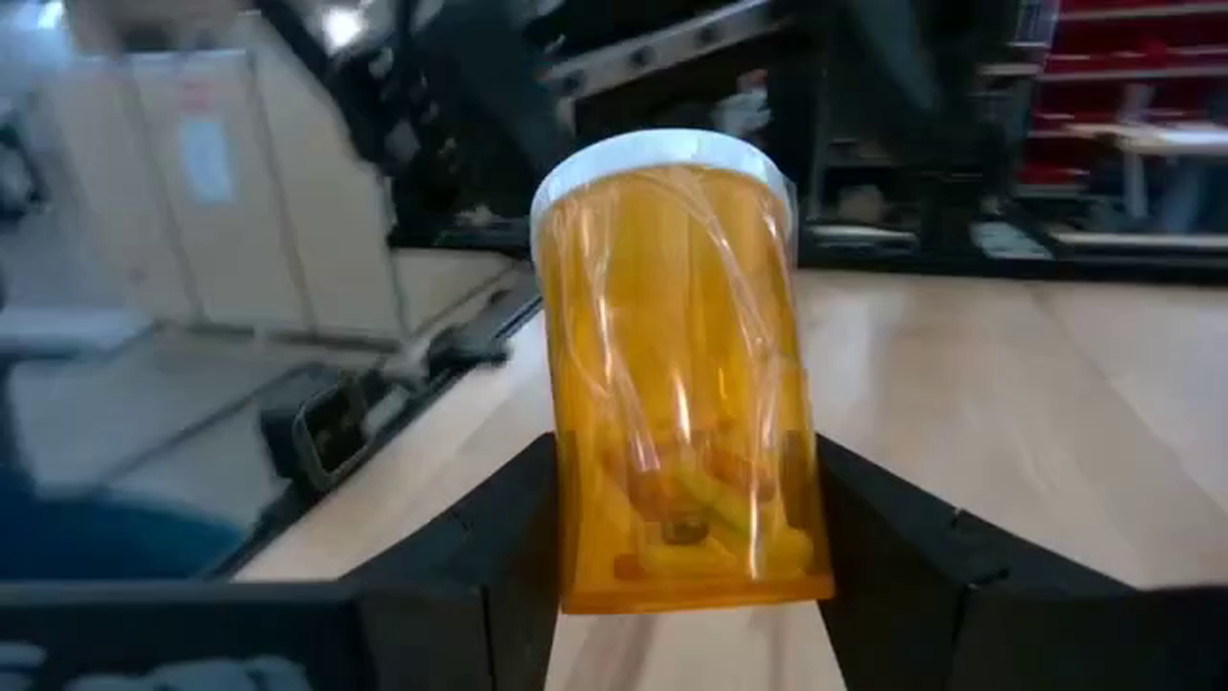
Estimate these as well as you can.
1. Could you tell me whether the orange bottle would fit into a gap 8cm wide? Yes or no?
Yes
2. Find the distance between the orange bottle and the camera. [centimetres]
8.6cm
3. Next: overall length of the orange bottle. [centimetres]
6.8cm
